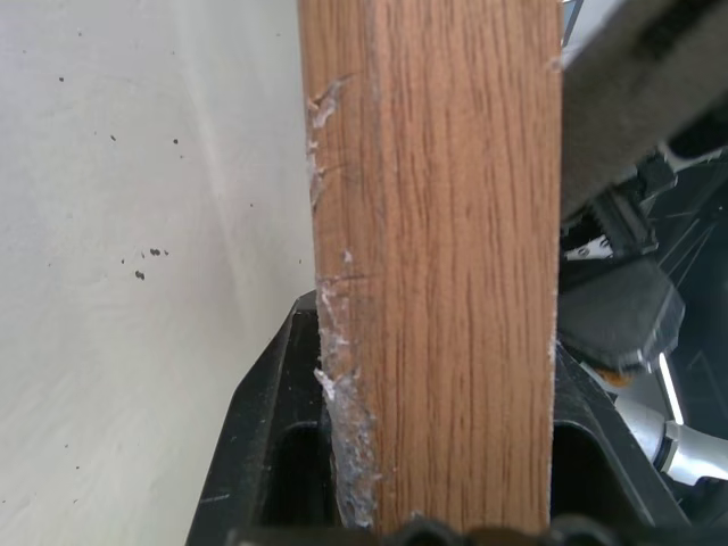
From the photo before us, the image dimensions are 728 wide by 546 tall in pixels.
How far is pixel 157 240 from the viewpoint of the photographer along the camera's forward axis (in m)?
0.15

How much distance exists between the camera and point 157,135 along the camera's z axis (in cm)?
15.8

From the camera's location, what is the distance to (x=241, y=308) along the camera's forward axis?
0.633 feet

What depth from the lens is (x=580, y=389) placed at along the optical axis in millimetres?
70

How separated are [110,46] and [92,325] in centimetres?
8.9

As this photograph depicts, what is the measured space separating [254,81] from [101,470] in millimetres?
179

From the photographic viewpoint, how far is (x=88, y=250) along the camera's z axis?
0.13 m

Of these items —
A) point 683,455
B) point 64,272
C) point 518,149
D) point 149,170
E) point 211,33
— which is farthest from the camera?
point 683,455

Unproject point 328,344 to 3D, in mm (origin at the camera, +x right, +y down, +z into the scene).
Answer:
(-5, 9, 61)

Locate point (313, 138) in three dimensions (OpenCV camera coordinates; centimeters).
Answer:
(-0.7, -1.9, 6.1)

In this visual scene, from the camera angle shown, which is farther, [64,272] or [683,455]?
[683,455]

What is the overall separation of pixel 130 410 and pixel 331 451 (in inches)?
3.99

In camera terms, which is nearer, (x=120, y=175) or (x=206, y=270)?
(x=120, y=175)

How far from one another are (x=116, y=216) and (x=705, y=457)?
0.37m

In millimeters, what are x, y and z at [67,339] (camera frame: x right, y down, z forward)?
(-81, 18, 120)

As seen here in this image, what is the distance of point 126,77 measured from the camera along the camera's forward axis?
147mm

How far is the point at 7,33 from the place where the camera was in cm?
11.2

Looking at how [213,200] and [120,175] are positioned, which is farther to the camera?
[213,200]

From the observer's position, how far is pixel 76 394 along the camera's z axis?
0.12 m

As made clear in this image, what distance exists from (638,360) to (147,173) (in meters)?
0.16

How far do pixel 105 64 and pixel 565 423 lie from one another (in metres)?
0.16

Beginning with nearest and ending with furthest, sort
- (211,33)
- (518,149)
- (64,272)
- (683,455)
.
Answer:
(518,149) < (64,272) < (211,33) < (683,455)

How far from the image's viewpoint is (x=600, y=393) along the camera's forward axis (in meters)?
0.07
